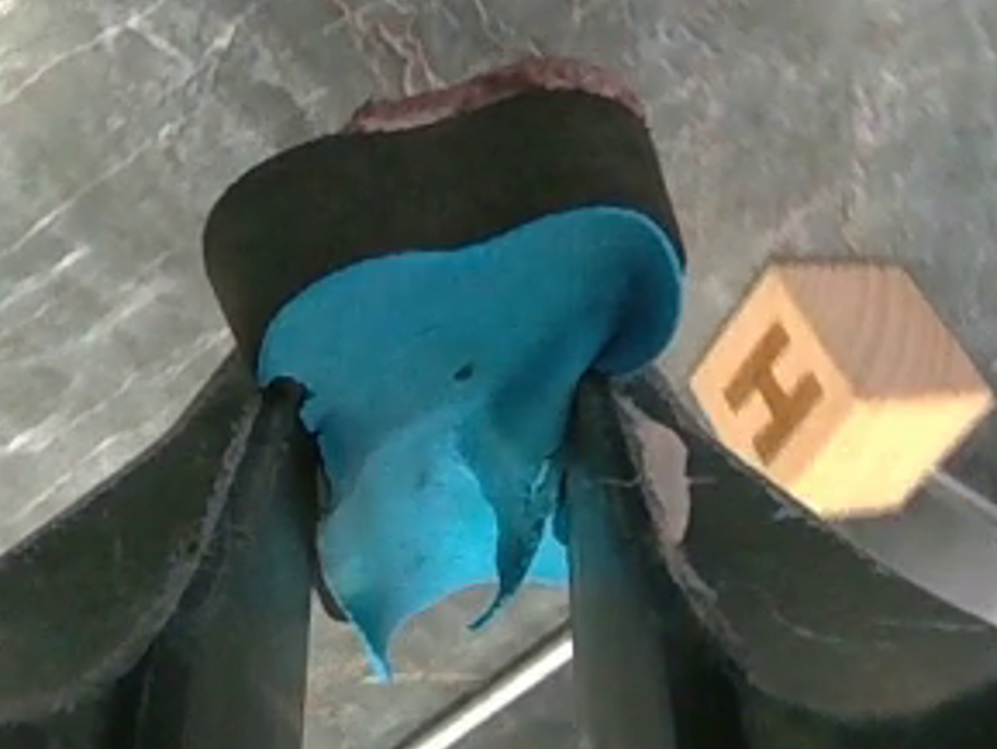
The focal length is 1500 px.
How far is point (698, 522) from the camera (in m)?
0.095
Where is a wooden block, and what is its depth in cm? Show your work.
Pixel: (836, 384)
Opposite edges: (750, 299), (934, 466)
Apparent size = √((934 - 750)² + (466 - 299)²) = 248 px
True size ≈ 4.0 cm
Distance = focal length × true size / apparent size = 1500 × 4.0 / 248 = 24.2 cm
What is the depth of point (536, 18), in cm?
18.2
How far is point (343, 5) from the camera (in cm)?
16.9
